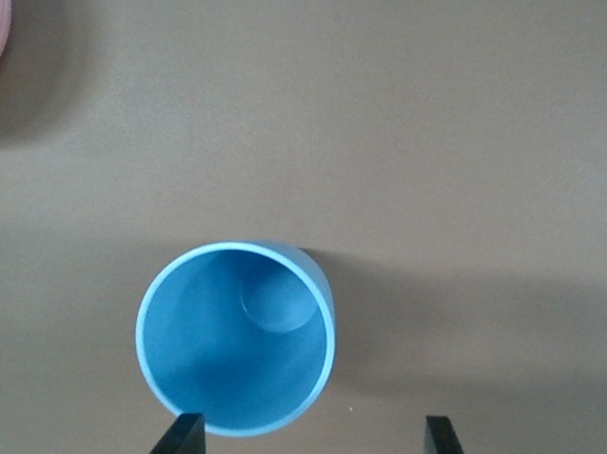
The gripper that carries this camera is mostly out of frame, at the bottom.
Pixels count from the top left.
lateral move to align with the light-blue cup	Left 53mm
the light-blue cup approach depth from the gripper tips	122mm
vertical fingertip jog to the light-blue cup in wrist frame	Up 3mm
